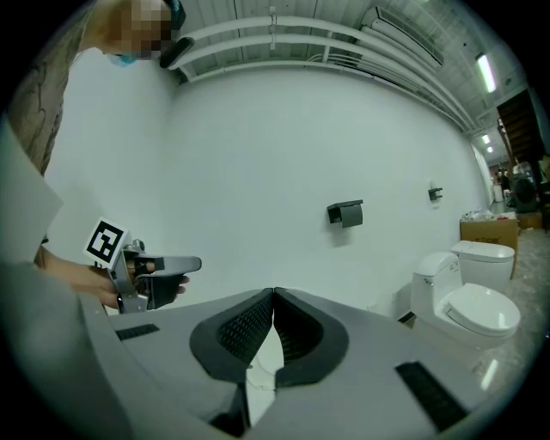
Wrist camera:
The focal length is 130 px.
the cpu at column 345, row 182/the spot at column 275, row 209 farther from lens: not visible
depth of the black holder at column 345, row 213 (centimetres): 60.9
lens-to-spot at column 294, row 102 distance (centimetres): 75.9
